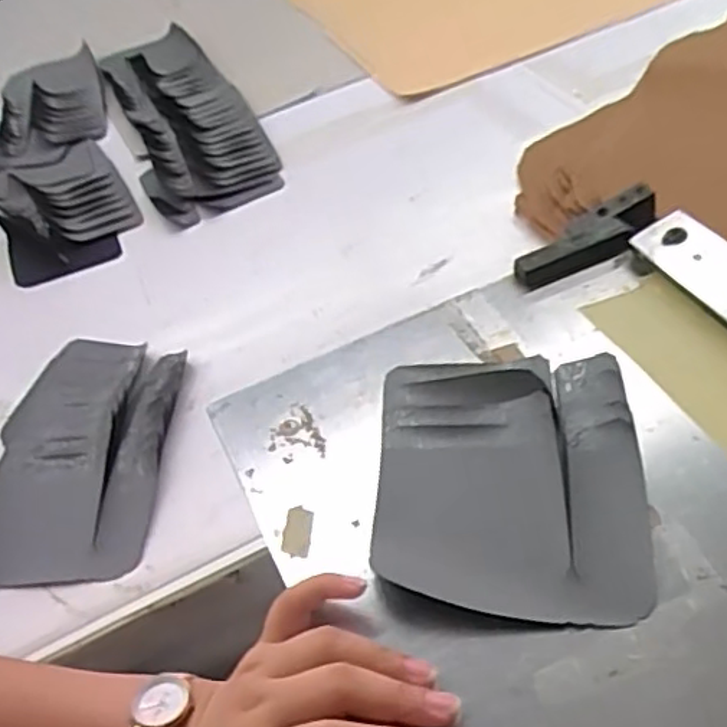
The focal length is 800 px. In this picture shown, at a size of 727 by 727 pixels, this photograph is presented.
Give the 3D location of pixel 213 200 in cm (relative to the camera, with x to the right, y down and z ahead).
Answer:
(-15.5, -16.8, 83.0)

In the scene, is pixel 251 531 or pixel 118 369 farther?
pixel 118 369

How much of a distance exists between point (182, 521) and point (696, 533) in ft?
1.113

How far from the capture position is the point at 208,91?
3.340 feet

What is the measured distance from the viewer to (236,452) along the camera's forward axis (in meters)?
0.442

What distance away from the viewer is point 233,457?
0.440 metres

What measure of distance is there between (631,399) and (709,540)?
3.12 inches

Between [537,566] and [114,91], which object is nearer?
[537,566]

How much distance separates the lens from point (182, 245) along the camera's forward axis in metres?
0.800

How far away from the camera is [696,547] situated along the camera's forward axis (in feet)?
1.210

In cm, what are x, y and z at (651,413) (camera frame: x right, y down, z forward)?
(14.7, 2.6, 41.0)

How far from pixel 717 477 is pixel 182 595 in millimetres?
338

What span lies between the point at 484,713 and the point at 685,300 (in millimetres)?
267

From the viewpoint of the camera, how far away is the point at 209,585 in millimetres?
531

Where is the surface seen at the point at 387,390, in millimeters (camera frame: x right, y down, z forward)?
(14, 15, 450)

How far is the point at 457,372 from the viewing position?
450 millimetres

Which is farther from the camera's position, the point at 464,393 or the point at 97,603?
the point at 97,603

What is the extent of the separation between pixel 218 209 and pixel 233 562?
0.419 m

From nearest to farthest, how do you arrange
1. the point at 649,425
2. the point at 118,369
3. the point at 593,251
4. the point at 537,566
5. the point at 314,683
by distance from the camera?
the point at 314,683, the point at 537,566, the point at 649,425, the point at 593,251, the point at 118,369

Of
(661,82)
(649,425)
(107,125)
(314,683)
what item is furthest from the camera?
(107,125)

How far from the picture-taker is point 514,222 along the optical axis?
0.744m

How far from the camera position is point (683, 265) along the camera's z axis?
0.478 meters
